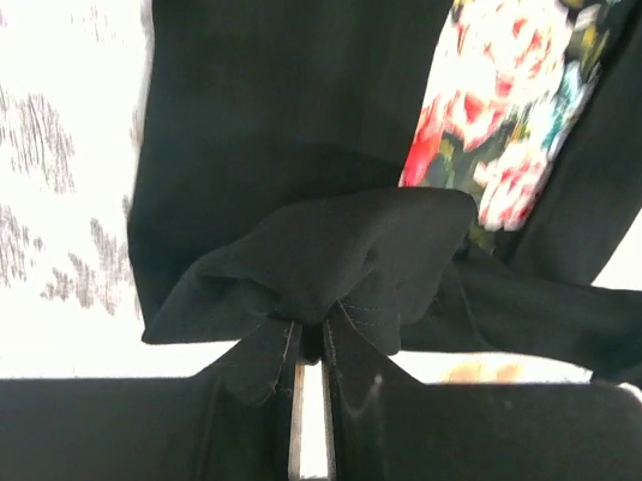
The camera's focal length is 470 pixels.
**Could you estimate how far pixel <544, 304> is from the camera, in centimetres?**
23.9 centimetres from the camera.

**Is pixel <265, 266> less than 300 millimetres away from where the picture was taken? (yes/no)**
yes

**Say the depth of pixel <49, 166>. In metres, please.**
Roughly 0.193 metres from the viewpoint.

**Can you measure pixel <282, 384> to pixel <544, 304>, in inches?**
Around 7.6 inches, point to point.

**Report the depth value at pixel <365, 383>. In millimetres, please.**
Roughly 77 millimetres.

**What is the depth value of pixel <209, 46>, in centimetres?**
18.4 centimetres or so.

